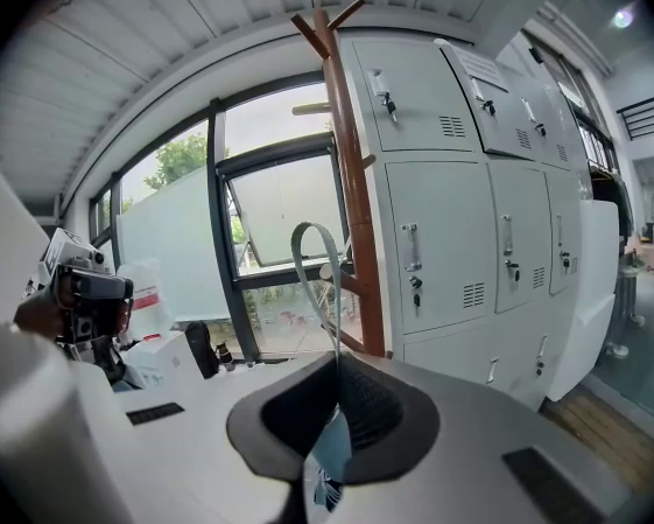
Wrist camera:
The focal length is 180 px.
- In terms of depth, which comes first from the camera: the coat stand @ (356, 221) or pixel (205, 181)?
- The coat stand @ (356, 221).
